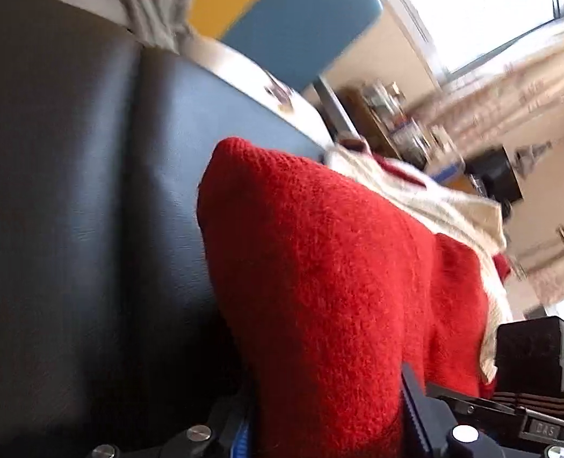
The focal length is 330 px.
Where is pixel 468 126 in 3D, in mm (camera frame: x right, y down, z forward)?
(951, -580, 1491)

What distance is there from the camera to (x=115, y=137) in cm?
20.7

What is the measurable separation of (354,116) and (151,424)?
1.485 m

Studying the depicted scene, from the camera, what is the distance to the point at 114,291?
149 mm

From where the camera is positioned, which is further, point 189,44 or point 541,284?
point 541,284

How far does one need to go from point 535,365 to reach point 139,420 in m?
0.264

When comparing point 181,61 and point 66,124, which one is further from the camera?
point 181,61

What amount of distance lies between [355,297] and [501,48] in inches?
78.39

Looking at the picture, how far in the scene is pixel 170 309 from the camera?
0.167 meters

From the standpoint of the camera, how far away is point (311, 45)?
2.984ft

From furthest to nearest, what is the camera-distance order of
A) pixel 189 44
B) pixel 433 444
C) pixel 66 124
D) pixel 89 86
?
pixel 189 44, pixel 89 86, pixel 66 124, pixel 433 444

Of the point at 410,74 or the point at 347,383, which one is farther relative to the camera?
the point at 410,74

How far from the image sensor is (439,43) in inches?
53.27

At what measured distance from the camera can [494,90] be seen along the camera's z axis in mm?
1345

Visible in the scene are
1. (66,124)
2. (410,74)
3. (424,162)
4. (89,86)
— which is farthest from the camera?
(410,74)

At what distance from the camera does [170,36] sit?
0.590m

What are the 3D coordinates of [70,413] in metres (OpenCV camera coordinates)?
(-0.089, 0.068, 0.097)

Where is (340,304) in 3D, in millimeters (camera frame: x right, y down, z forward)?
(17, 22, 92)

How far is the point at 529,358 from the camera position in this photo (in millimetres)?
186

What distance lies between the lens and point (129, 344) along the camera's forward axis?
0.138 meters

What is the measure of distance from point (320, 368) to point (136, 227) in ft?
0.472

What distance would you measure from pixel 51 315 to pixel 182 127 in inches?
7.81

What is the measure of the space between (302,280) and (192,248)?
0.127 meters
